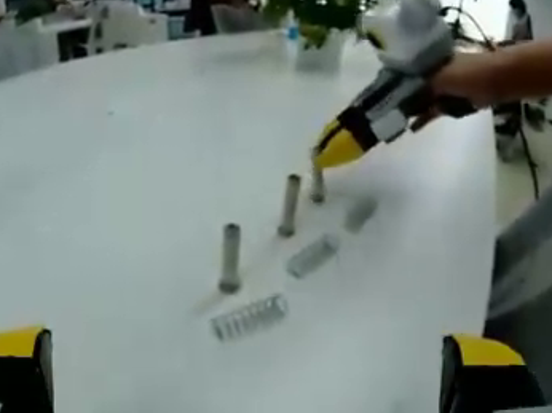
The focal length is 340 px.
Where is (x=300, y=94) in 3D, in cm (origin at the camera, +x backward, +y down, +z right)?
(-67.4, -23.0, 5.3)

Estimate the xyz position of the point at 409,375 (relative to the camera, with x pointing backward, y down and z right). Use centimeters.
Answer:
(-19.9, 11.7, 9.2)

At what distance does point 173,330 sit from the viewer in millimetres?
214

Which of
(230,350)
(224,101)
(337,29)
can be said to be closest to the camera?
(230,350)

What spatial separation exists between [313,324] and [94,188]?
27.1 centimetres

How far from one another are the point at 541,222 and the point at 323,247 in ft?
0.798

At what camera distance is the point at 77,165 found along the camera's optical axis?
0.374 m

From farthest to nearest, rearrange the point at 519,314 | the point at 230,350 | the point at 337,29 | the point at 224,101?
1. the point at 337,29
2. the point at 224,101
3. the point at 519,314
4. the point at 230,350

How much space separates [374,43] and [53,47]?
2.706 meters

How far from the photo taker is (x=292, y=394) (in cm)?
18.6

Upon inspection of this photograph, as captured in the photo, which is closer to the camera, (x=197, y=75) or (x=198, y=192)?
(x=198, y=192)

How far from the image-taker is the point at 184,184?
0.364 meters

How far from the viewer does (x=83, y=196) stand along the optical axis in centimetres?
32.4

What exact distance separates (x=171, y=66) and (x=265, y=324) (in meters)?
0.806

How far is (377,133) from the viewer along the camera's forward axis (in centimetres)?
29.0

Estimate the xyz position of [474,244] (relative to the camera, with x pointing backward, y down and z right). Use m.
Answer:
(-0.319, 0.045, 0.214)

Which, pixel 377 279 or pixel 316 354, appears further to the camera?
pixel 377 279

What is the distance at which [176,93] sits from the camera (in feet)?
2.074

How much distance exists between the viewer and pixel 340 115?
0.338 m

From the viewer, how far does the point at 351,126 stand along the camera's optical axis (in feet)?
1.003

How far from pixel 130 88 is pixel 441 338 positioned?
2.299 feet

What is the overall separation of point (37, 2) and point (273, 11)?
13.493 ft

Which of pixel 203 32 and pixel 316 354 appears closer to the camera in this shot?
pixel 316 354
